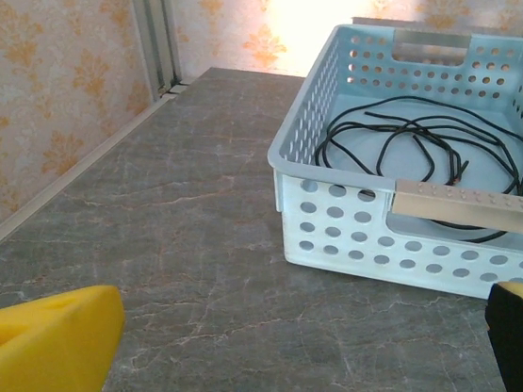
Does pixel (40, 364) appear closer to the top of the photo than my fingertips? No.
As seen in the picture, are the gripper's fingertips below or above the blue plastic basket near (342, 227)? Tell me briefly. The gripper's fingertips appear below the blue plastic basket near (342, 227) in the picture.
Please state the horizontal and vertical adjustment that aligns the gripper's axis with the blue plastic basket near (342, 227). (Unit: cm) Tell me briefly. Go 2.2 centimetres right and 4.4 centimetres down.
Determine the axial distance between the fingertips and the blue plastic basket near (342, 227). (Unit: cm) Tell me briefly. 9.6 centimetres from the fingertips.
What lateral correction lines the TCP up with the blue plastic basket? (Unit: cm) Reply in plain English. 2.2 centimetres right to line up with the blue plastic basket.
